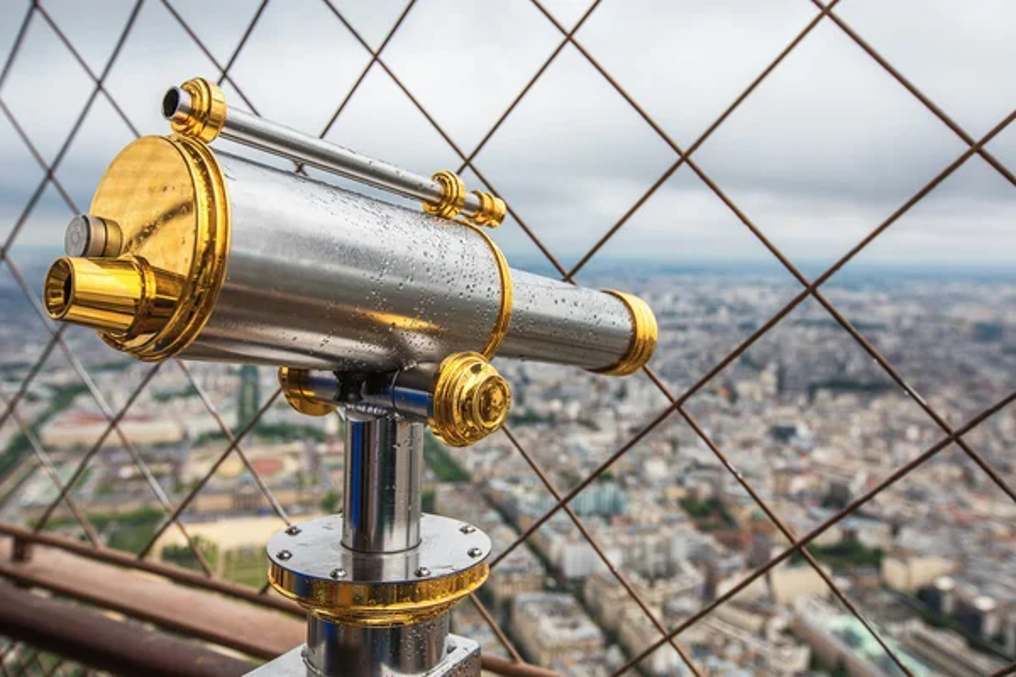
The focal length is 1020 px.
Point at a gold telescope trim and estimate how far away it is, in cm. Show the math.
Pixel: (151, 251)
Edge pixels: (115, 347), (192, 141)
Span in the image = √((192 − 115)² + (347 − 141)²) = 220 px
True span ≈ 17.0 cm
Depth = focal length × true span ÷ span in the image = 1020 × 17.0 ÷ 220 = 78.8 cm
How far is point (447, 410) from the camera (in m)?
0.933
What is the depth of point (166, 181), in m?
0.807
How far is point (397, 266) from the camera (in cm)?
94.3
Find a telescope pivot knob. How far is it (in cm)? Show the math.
Pixel: (468, 400)
Edge pixels: (461, 445), (474, 352)
Span in the image = √((474 − 461)² + (445 − 352)²) = 94 px
True span ≈ 8.7 cm
Depth = focal length × true span ÷ span in the image = 1020 × 8.7 ÷ 94 = 94.4 cm
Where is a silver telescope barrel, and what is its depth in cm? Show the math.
Pixel: (314, 278)
Edge pixels: (80, 237), (654, 334)
Span in the image = √((654 − 80)² + (334 − 237)²) = 582 px
True span ≈ 48.9 cm
Depth = focal length × true span ÷ span in the image = 1020 × 48.9 ÷ 582 = 85.7 cm
